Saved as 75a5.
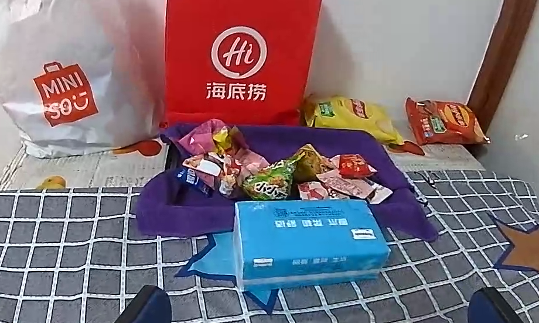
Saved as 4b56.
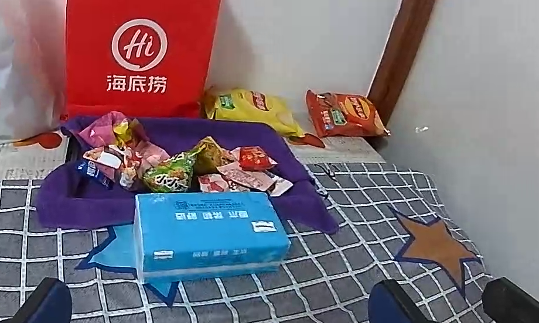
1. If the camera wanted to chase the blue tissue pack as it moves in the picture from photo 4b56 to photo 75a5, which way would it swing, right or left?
right
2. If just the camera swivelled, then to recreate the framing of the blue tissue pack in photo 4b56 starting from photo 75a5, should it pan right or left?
right
